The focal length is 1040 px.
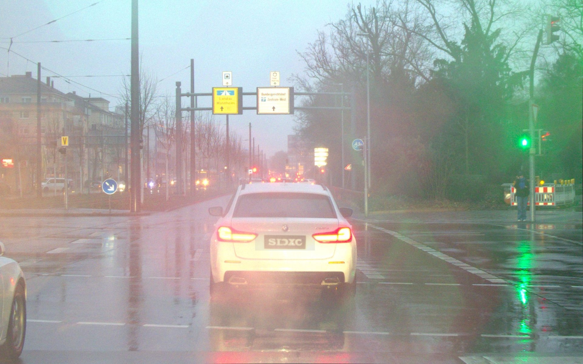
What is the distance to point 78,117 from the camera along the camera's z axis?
4485cm

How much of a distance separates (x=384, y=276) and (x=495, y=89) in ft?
161

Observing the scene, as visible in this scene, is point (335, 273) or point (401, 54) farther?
point (401, 54)

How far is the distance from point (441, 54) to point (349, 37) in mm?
7143

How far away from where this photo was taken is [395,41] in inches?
2415

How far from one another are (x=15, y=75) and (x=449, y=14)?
32558mm

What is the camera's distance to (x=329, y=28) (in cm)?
6486

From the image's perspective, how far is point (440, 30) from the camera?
64.7 meters

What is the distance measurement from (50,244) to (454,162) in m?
23.9

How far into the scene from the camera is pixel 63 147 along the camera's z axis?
4476 cm

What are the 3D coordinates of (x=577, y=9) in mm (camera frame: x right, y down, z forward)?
(3534, -2056, 12743)

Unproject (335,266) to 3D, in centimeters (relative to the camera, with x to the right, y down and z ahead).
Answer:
(53, 101, 1202)

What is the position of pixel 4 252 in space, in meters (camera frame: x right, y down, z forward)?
(-2.09, 0.54, 7.64)

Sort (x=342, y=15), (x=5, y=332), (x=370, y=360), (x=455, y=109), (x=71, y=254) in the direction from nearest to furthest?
(x=5, y=332) < (x=370, y=360) < (x=71, y=254) < (x=455, y=109) < (x=342, y=15)

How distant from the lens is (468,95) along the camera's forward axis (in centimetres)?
5281

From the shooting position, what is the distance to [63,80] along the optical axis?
44.6m

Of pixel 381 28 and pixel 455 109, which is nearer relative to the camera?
pixel 455 109

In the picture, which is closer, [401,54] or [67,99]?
[67,99]

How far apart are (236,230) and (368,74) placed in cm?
5349

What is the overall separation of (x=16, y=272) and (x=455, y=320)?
539cm

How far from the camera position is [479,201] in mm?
48600

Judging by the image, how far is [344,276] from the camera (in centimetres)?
1209

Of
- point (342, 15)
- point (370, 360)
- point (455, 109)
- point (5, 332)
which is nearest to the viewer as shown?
point (5, 332)
